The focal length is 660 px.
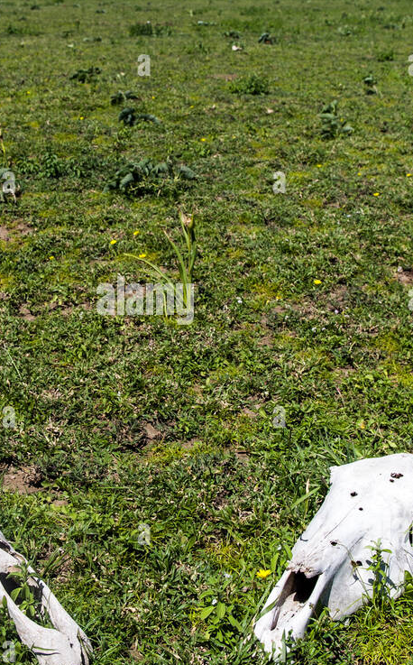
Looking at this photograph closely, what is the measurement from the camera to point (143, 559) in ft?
12.7

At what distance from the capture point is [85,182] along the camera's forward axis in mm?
9970

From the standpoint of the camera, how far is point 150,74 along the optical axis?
18.2m

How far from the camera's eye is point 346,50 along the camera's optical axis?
75.2 feet

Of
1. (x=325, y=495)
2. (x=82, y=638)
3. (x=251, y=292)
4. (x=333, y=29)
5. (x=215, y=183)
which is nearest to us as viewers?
(x=82, y=638)

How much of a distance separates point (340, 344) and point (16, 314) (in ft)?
10.3

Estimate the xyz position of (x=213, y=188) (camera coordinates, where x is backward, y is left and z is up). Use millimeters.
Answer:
(-9915, -85, 2143)

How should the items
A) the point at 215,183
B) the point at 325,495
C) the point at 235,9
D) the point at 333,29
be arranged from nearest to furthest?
the point at 325,495
the point at 215,183
the point at 333,29
the point at 235,9

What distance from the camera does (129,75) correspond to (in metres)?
18.1

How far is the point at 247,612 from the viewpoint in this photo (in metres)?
3.56

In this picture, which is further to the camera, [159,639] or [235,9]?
[235,9]

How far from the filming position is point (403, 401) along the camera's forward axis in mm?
5383

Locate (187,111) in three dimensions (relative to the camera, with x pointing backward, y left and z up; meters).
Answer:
(-14.27, 0.44, 4.73)

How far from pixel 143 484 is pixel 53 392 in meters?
1.33

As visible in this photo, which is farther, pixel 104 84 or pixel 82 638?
pixel 104 84

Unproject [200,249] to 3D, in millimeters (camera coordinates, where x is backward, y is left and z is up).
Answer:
(-7966, 81, 993)

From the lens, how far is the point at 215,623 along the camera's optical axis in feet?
11.5

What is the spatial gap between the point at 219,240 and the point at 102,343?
2746 millimetres

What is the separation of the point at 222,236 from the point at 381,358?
3049mm

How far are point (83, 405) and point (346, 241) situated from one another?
4.39 meters

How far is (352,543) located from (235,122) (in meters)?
11.4

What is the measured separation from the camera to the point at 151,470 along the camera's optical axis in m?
4.55
